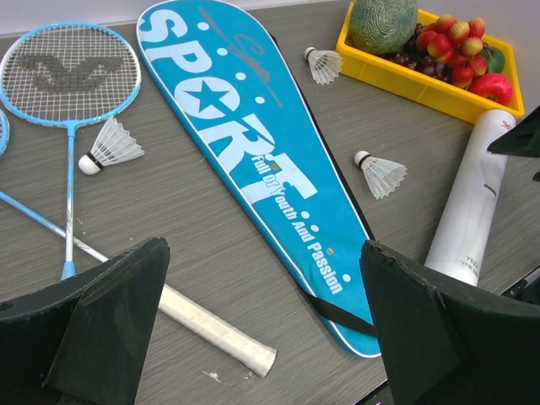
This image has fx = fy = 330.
Input: Should the gripper head right in the camera's view if it wants to get sideways closer to the white tube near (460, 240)?
Output: Yes.
Input: If the photo were read like a map with north at the top, which of the shuttlecock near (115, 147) or the white tube would be further south?
Output: The white tube.
Input: If you sort the shuttlecock and the white tube by x ascending, which is at index 0, the white tube or the shuttlecock?
Output: The shuttlecock.
Input: Assuming the lens faces north, is the white racket handle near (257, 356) west or east of the shuttlecock?
Output: East.
